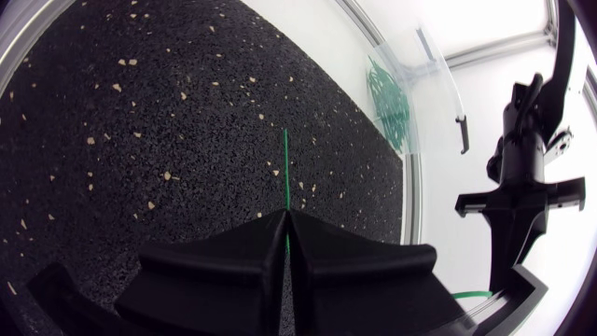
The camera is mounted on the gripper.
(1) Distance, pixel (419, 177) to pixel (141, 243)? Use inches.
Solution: Around 22.6 inches, point to point.
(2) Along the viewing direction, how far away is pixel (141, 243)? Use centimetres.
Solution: Its depth is about 9.6 centimetres.
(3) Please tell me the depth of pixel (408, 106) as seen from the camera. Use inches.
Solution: Depth: 12.4 inches.
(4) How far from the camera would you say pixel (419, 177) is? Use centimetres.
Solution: Approximately 48.0 centimetres.
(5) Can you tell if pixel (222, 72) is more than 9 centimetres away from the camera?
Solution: Yes
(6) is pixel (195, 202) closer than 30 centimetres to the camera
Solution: Yes
